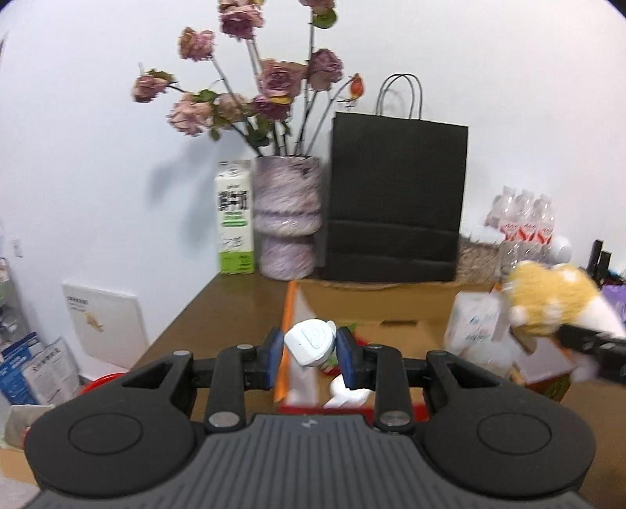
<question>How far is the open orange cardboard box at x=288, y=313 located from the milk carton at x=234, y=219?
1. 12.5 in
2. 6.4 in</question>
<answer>1.</answer>
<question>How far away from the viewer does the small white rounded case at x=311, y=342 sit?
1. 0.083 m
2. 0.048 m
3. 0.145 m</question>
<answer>3.</answer>
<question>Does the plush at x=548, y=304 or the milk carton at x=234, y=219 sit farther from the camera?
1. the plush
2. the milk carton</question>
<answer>2.</answer>
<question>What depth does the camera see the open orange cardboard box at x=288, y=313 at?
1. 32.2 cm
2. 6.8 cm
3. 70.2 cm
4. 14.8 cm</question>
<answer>1.</answer>
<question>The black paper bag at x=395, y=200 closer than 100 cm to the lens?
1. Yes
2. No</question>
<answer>1.</answer>
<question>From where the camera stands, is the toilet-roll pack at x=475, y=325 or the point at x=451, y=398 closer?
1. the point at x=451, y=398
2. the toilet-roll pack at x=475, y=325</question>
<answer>1.</answer>
